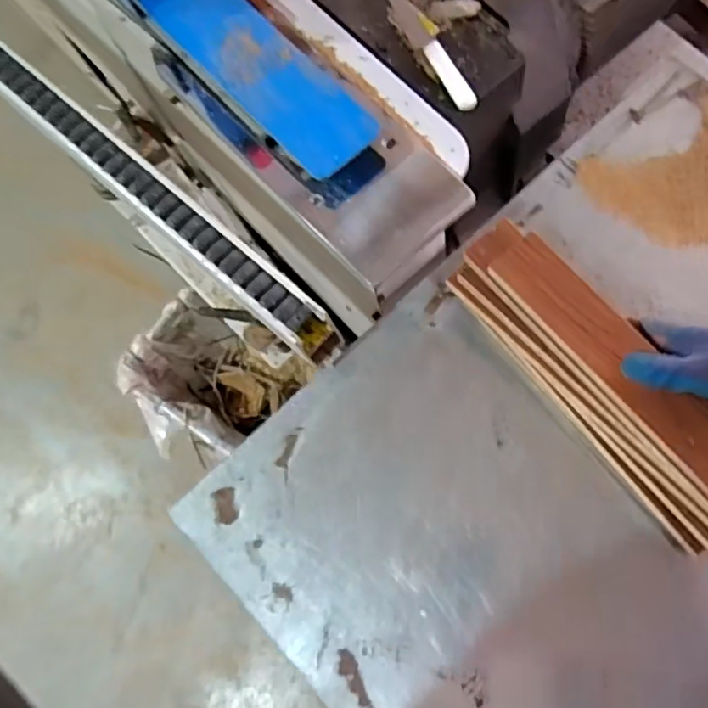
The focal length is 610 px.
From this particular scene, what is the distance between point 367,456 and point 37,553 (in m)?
1.18

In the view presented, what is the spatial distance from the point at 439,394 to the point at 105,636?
1.16m

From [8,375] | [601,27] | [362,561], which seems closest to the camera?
[362,561]

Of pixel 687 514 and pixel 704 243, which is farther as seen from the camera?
pixel 704 243

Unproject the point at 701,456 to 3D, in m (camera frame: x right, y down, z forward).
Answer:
(0.292, 0.087, 0.466)

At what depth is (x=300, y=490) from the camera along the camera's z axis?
0.64 metres

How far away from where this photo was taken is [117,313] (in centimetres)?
174.2

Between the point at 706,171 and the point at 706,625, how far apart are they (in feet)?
1.70

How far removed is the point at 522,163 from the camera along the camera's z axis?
2.645 feet

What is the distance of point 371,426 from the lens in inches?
25.22

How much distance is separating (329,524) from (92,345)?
4.328ft

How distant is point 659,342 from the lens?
51.3 cm

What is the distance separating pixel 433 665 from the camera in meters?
0.56

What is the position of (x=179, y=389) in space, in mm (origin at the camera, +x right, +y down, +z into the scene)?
(-380, 84, 1456)

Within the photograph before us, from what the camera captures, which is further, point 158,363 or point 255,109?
point 158,363

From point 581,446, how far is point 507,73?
0.41 m

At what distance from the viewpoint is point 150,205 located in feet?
2.08

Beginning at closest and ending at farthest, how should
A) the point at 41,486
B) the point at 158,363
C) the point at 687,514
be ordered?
the point at 687,514 < the point at 158,363 < the point at 41,486

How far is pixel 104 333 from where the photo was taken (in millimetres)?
1749

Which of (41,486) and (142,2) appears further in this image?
(41,486)

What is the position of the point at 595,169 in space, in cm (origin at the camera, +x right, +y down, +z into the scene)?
(29.2, -22.3, 70.1)

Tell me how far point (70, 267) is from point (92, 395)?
0.35 metres

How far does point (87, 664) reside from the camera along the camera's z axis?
140.5 centimetres
